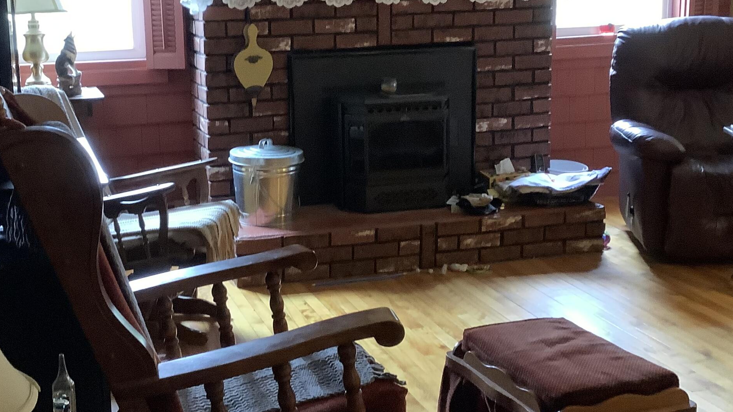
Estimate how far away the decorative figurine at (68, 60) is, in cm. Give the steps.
Opposite edges: (67, 35), (79, 95)
Physical span ~ 28.9 cm
Span in pixels = sqrt((79 - 67)**2 + (95 - 35)**2) = 61 px
Focal length ~ 1040 px
Depth = focal length * physical span / span in pixels = 1040 * 28.9 / 61 = 492.7 cm
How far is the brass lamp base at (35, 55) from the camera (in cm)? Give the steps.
Opposite edges: (31, 17), (38, 85)
Physical span ~ 31.2 cm
Span in pixels = sqrt((38 - 31)**2 + (85 - 17)**2) = 68 px
Depth = focal length * physical span / span in pixels = 1040 * 31.2 / 68 = 477.2 cm
